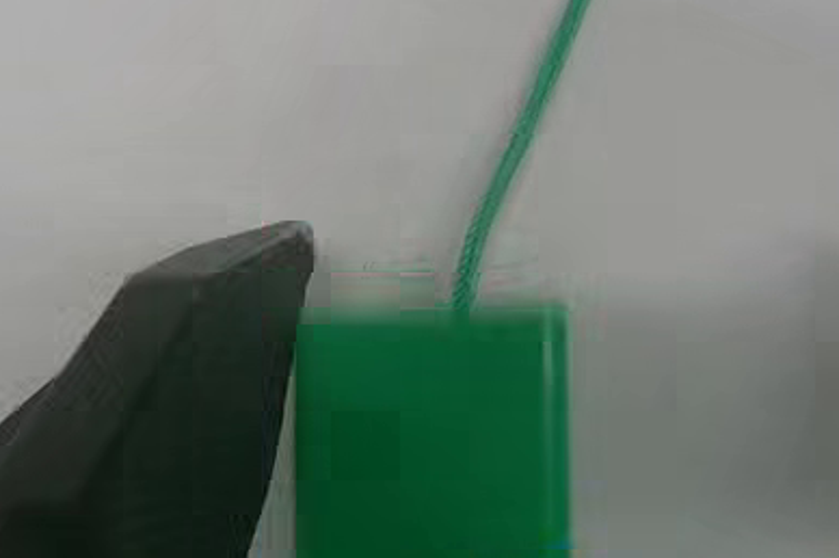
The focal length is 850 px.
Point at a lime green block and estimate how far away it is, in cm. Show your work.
Position in the image: (431, 412)
Edges: (297, 455), (565, 455)
Size in pixels = 565 - 297 = 268 px
Real size ~ 2.8 cm
Depth = focal length * real size / size in pixels = 850 * 2.8 / 268 = 8.9 cm
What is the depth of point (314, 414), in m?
0.088
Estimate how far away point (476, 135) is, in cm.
11.6
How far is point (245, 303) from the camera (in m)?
0.080
